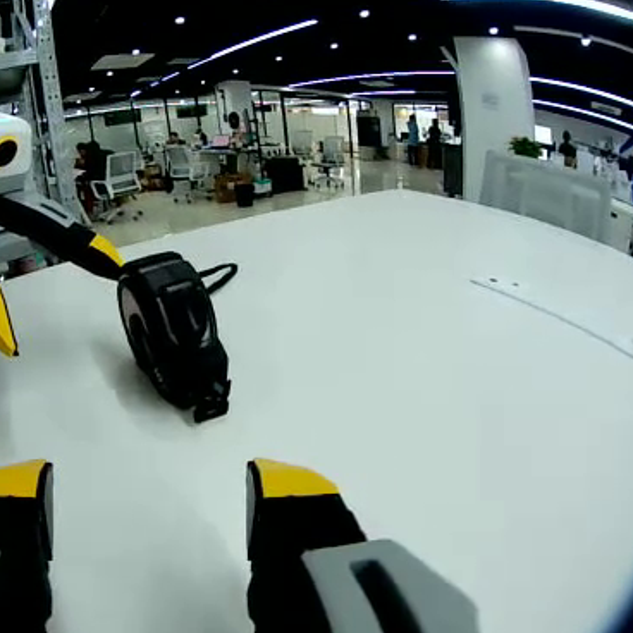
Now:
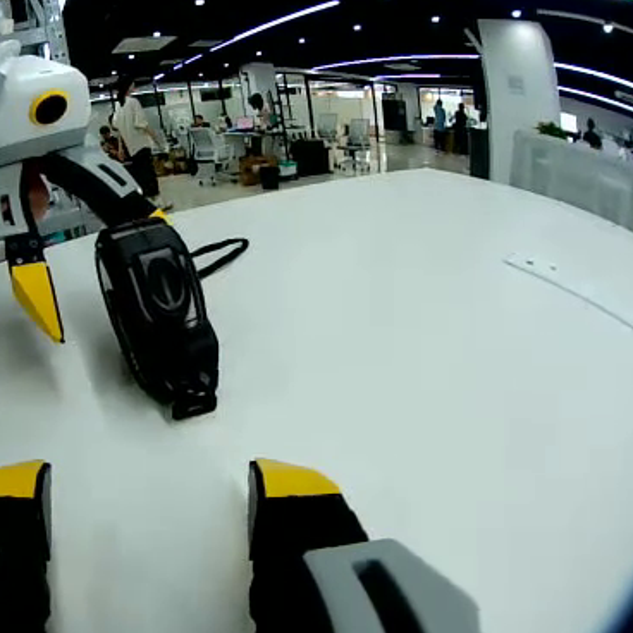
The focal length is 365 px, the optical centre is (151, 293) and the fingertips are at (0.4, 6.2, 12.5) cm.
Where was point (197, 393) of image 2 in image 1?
[214, 399]
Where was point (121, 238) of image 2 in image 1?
[147, 272]
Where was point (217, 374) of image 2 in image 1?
[229, 384]
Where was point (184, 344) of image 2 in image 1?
[201, 361]
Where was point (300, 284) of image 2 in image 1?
[287, 305]
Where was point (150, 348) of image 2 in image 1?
[173, 364]
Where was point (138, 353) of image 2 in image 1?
[162, 368]
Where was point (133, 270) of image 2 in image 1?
[161, 300]
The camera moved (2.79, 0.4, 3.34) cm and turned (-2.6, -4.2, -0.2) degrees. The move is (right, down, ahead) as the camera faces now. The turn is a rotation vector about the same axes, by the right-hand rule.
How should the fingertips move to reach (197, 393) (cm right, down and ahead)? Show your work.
Same point in image 1: (214, 399)
Lens distortion: small
With the camera's turn undone = (214, 399) rotated by (2.6, 4.2, 0.2) degrees = (241, 383)
Shift in x = 241 - 197 = 44 px
Pixels from centre = 241 - 151 = 90 px
Depth = (focal length * move right - pixels from centre * move ahead) / shift = (365 * 2.79 - 90 * 3.34) / 44 = (1018.35 - 300.6) / 44 = 717.75 / 44 = 16.3 cm
Right of the camera = (x - centre x) * depth / focal length = (197 - 151) * 16.3 / 365 = 2.1 cm
Down from the camera = (y - centre y) * depth / focal length = (393 - 293) * 16.3 / 365 = 4.5 cm
Offset = (right, down, depth) - fingertips = (2.1, 4.5, 16.3) - (0.4, 6.2, 12.5) = (1.7, -1.7, 3.8) cm
Between the fingers? no
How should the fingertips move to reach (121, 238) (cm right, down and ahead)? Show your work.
Same point in image 1: (147, 272)
Lens distortion: small
With the camera's turn undone = (147, 272) rotated by (2.6, 4.2, 0.2) degrees = (174, 255)
Shift in x = 174 - 121 = 53 px
Pixels from centre = 174 - 151 = 23 px
Depth = (focal length * move right - pixels from centre * move ahead) / shift = (365 * 2.79 - 23 * 3.34) / 53 = (1018.35 - 76.82) / 53 = 941.53 / 53 = 17.8 cm
Right of the camera = (x - centre x) * depth / focal length = (121 - 151) * 17.8 / 365 = -1.5 cm
Down from the camera = (y - centre y) * depth / focal length = (238 - 293) * 17.8 / 365 = -2.7 cm
Offset = (right, down, depth) - fingertips = (-1.5, -2.7, 17.8) - (0.4, 6.2, 12.5) = (-1.9, -8.9, 5.3) cm
Between the fingers? no
